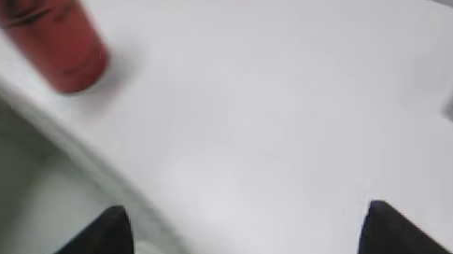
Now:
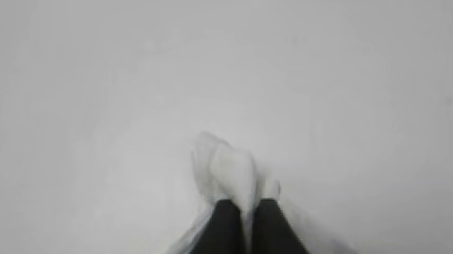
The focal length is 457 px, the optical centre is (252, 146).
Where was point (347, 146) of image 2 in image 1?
out of view
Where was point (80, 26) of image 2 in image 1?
[402, 184]
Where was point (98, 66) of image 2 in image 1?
[409, 202]
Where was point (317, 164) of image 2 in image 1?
out of view
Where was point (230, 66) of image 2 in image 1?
out of view
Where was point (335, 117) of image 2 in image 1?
out of view
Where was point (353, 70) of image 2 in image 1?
out of view
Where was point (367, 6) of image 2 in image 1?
out of view
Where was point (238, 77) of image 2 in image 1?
out of view
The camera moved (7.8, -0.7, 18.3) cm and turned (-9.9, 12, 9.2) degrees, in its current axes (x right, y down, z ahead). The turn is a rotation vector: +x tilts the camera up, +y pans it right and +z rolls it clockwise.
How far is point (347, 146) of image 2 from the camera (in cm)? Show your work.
In image 1: out of view, so can't triangulate
Depth by eye ≈ 11.7 cm
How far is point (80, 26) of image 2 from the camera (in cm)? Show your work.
In image 1: (402, 184)
Lens distortion: small
Corrected for the turn = (402, 184) rotated by (9.9, -12, -9.2) degrees = (300, 89)
Parallax in x = 300 - 80 = 220 px
Pixels from centre = 300 - 252 = 48 px
Depth = (focal length × move right - pixels from centre × move ahead) / parallax = (457 × 7.8 - 48 × 18.3) / 220 = (3564.6 - 878.4) / 220 = 2686.2 / 220 = 12.2 cm
